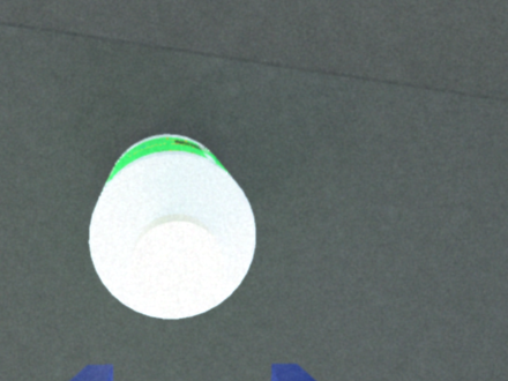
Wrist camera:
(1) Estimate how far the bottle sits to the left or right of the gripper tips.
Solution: 0.7 cm left.
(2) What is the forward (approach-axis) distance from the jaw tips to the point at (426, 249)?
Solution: 18.5 cm.
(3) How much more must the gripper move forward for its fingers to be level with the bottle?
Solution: 4.3 cm.
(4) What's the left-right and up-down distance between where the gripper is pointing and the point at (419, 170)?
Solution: 12.4 cm right / 2.5 cm up.
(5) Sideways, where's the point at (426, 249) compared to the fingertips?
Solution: 12.9 cm right.
